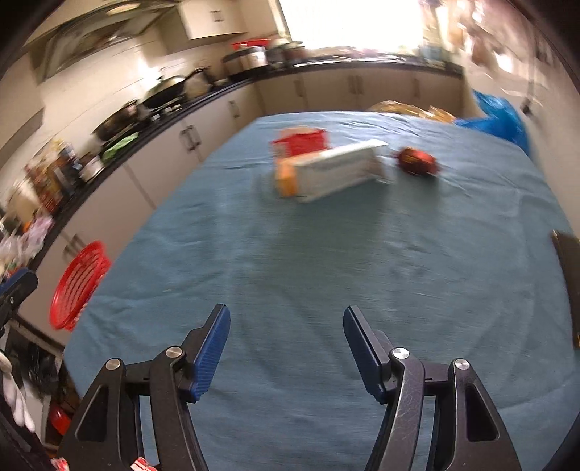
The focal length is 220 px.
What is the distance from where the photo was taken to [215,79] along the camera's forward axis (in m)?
1.379

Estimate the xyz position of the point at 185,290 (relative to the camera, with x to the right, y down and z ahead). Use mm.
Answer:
(-102, 42, 208)

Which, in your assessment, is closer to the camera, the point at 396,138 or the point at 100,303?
the point at 100,303

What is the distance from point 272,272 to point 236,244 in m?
0.058

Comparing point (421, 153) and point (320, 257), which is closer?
point (320, 257)

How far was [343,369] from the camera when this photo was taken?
133 mm

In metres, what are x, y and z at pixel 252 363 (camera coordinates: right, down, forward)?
(-0.025, 0.086, 0.149)

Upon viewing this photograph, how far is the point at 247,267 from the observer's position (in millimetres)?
209

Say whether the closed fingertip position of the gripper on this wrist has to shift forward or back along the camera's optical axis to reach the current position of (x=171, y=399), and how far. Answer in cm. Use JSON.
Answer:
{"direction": "back", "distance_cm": 7.9}

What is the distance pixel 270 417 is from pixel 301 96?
65.46 inches

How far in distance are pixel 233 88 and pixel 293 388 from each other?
61.56 inches

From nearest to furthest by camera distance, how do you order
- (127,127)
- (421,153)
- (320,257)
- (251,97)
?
1. (320,257)
2. (421,153)
3. (127,127)
4. (251,97)

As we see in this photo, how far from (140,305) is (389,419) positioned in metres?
0.254

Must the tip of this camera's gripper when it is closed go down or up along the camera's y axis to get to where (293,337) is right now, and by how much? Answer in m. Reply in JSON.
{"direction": "down", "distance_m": 0.029}

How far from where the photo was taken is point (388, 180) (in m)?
0.247

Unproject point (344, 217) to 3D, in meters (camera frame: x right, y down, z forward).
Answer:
(0.061, -0.033, 0.223)

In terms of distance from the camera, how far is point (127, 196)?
2.476 feet

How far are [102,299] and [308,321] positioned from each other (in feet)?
0.931

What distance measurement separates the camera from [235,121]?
1.246 meters

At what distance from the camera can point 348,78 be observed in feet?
3.453

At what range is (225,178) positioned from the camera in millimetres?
335

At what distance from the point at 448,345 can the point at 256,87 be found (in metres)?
1.783

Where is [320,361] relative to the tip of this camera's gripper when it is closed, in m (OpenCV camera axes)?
(0.023, 0.042, 0.011)

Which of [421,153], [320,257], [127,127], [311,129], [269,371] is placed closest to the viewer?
[269,371]

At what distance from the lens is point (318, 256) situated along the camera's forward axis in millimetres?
200

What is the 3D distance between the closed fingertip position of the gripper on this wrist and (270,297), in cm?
5.6

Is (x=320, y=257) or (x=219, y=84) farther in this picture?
(x=219, y=84)
